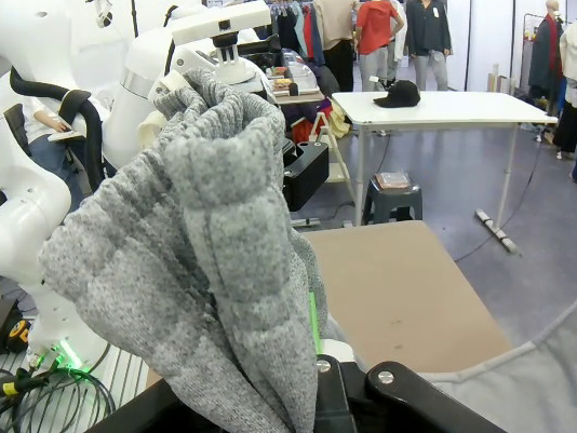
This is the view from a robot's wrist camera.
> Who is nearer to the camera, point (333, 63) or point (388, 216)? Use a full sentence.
In the comparison between point (333, 63) and point (388, 216), the closer to the camera is point (388, 216).
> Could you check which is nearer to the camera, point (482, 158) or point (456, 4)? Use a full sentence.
Weighing point (482, 158) against point (456, 4) for camera distance, the nearer is point (482, 158).
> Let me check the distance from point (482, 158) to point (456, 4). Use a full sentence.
A straight line from point (482, 158) to point (456, 4) would be 328 centimeters long.
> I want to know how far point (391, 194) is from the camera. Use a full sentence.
The camera sees point (391, 194) at a depth of 204 centimeters.
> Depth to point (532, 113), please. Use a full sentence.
Measured from the camera, point (532, 113) is 180 centimeters away.
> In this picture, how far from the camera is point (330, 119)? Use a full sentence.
The range from the camera to point (330, 119) is 368 centimeters.
